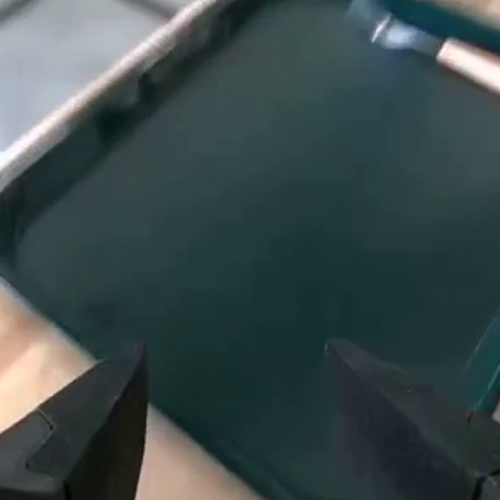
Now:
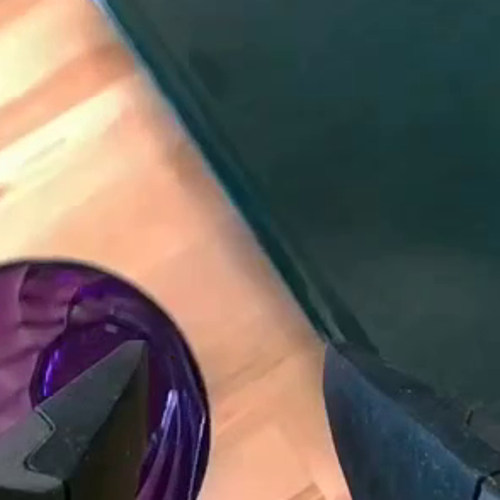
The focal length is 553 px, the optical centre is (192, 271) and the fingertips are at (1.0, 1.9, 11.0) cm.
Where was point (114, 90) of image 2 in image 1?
[36, 347]
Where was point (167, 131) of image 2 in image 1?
[81, 363]
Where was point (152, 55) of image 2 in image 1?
[55, 314]
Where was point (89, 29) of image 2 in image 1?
[7, 313]
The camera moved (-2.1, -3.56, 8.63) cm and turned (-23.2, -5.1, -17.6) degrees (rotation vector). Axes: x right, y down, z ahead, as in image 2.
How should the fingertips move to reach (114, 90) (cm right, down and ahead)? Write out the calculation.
Same point in image 1: (36, 347)
Lens distortion: small, but the shift is too small to rely on once the turn is undone
Depth ≈ 27.4 cm
Right of the camera = (x - centre x) * depth / focal length = (114 - 192) * 27.4 / 553 = -3.9 cm
Down from the camera = (y - centre y) * depth / focal length = (90 - 271) * 27.4 / 553 = -9.0 cm
Offset = (right, down, depth) - fingertips = (-3.9, -9.0, 27.4) - (1.0, 1.9, 11.0) = (-4.9, -10.9, 16.4) cm
Between the fingers? no
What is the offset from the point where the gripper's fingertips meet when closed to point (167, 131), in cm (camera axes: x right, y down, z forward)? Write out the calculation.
Same point in image 1: (81, 363)
Lens distortion: small
With the camera's turn undone = (81, 363) rotated by (23.2, 5.1, 17.6) degrees = (141, 108)
Shift in x = 141 - 167 = -26 px
Pixels from centre = 141 - 192 = -51 px
Depth = (focal length * move right - pixels from centre * move ahead) / shift = (553 * (-2.1) - (-51) * 8.63) / (-26) = (-1161.3 - (-440.13)) / (-26) = -721.17 / (-26) = 27.7 cm
Right of the camera = (x - centre x) * depth / focal length = (167 - 192) * 27.7 / 553 = -1.3 cm
Down from the camera = (y - centre y) * depth / focal length = (131 - 271) * 27.7 / 553 = -7.0 cm
Offset = (right, down, depth) - fingertips = (-1.3, -7.0, 27.7) - (1.0, 1.9, 11.0) = (-2.3, -8.9, 16.7) cm
Between the fingers? no
